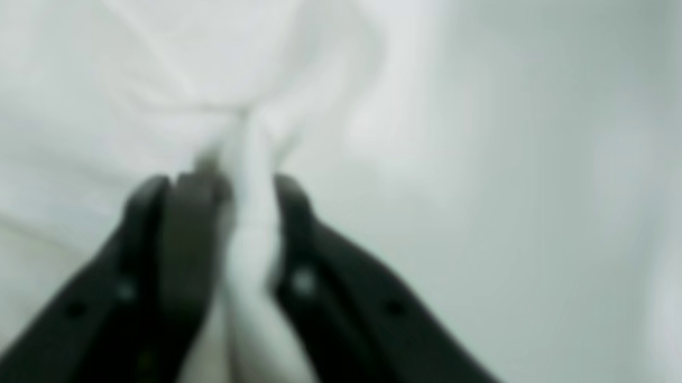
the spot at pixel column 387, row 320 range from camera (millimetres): 81
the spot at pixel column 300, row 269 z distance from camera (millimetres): 92
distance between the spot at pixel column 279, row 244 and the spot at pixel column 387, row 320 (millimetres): 22
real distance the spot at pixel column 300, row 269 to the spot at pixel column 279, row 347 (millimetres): 12
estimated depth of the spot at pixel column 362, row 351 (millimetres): 79
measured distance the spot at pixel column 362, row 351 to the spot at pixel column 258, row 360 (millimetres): 16
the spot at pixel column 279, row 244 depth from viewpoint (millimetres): 95
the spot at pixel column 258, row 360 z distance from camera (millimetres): 85
